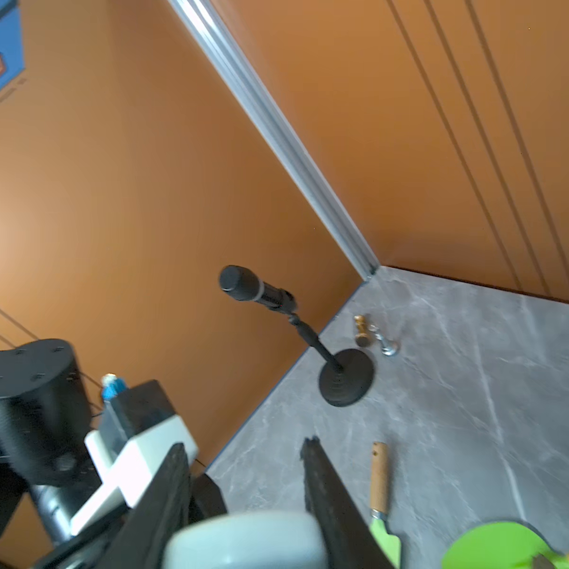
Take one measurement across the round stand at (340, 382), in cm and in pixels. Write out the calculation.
Actual size ≈ 11.2 cm
Edge pixels: (324, 399), (368, 355)
Size in the image = sqrt((368 - 324)^2 + (399 - 355)^2) = 62 px
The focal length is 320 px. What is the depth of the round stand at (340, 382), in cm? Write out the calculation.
Distance from the camera = focal length * actual size / size in the image = 320 * 11.2 / 62 = 57.8 cm
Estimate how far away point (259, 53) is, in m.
0.59
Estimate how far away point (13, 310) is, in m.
0.59
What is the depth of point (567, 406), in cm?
37.7
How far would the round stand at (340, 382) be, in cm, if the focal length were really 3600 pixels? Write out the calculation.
Distance from the camera = focal length * actual size / size in the image = 3600 * 11.2 / 62 = 650.3 cm
